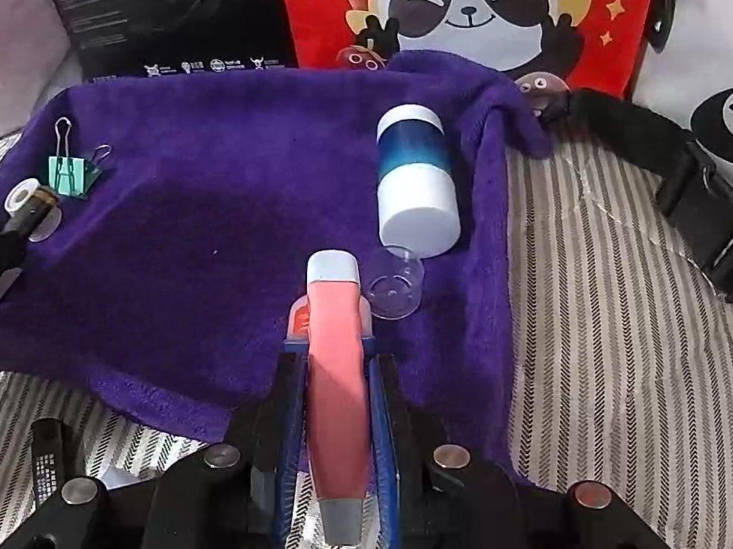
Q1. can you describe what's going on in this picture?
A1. a gripper is holding a long pink object with a white end over a purple cloth spread on striped fabric. a few small things lie on the cloth, like a bottle, a clear cup and a binder clip. behind it there's a red bag with a cartoon face on it and a black package.

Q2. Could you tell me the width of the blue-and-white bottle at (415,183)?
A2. 3.4cm.

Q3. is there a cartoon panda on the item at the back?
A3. yes, there's a cartoon panda on it.

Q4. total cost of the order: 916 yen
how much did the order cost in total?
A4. the order cost 916 yen in total.

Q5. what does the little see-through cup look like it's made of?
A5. clear plastic or glass

